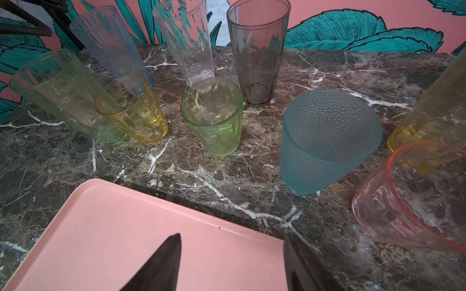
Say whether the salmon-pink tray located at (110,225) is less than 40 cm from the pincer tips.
Yes.
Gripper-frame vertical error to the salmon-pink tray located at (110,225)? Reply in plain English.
You'd move 11.6 cm down.
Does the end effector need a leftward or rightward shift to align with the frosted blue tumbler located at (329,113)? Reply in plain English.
Right.
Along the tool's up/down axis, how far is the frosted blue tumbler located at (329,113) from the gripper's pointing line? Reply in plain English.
Around 4.0 cm up, I think.
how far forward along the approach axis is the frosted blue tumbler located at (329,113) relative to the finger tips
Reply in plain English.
11.8 cm forward.
